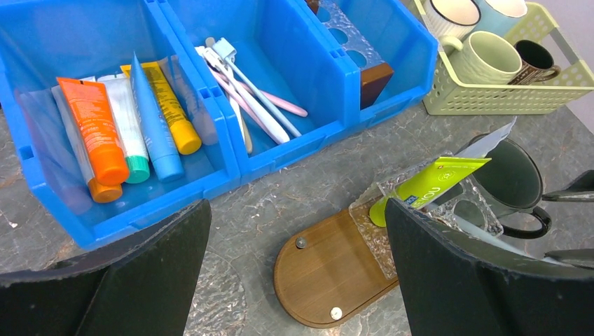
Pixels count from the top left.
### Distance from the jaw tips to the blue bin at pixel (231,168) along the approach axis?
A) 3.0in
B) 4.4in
B

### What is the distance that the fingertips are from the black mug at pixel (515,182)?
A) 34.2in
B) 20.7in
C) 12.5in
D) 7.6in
C

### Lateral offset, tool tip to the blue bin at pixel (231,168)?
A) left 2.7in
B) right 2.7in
A

